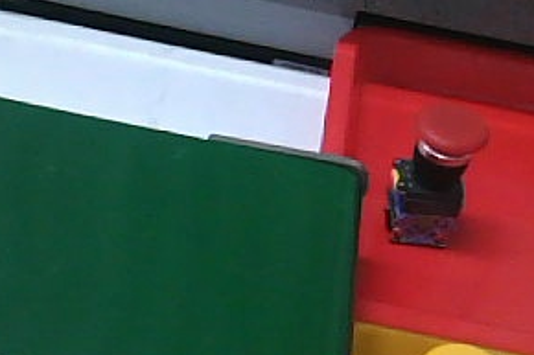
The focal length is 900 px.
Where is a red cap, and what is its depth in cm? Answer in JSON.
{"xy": [452, 129], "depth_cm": 45.6}
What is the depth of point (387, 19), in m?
0.586
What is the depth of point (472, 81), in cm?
59.3
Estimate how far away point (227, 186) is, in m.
0.414
